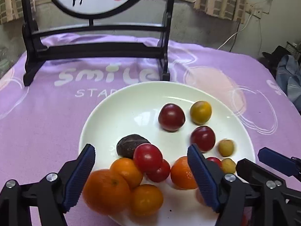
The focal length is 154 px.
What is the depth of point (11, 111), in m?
0.237
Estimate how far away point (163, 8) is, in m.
0.796
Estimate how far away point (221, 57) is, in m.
0.436
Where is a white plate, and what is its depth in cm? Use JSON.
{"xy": [117, 102], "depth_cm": 25.1}
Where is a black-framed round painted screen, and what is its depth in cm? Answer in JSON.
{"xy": [98, 47], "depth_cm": 34.2}
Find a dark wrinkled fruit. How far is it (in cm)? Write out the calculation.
Pixel: (130, 145)
Edges: (119, 156), (140, 135)
Size in pixels = sqrt((140 - 119)**2 + (156 - 135)**2) = 30 px
Actual size ~ 3.9 cm
Depth = focal length * actual size / size in pixels = 154 * 3.9 / 30 = 20.0 cm
